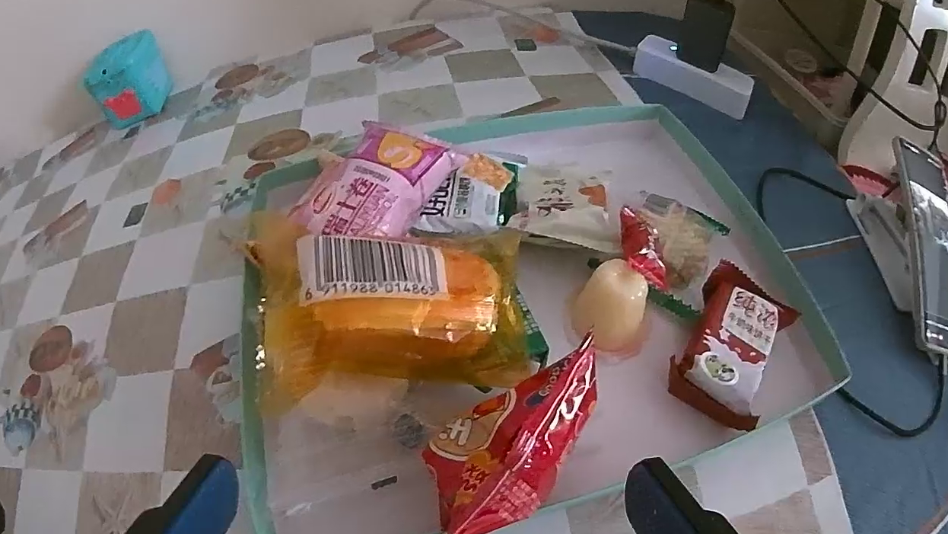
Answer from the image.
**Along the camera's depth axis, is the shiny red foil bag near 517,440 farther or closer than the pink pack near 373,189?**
Closer

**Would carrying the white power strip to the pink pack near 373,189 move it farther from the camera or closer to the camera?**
Closer

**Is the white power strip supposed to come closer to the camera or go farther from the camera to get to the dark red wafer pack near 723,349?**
Closer

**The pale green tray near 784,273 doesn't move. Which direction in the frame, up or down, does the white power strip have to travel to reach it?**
Down

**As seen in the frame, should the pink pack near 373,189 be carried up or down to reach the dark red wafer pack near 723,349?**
Down

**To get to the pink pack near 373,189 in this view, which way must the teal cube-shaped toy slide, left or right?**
Right

